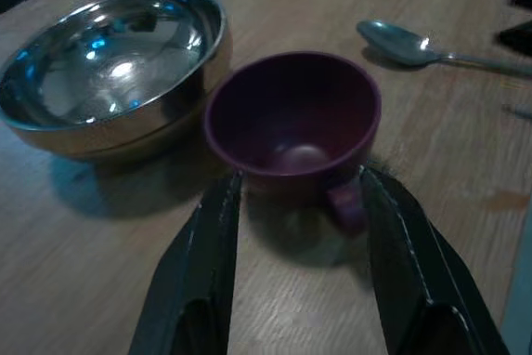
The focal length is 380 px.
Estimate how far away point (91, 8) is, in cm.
32.6
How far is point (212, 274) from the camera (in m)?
0.07
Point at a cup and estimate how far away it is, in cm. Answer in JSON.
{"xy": [291, 119], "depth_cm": 27.4}
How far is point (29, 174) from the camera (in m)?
0.30
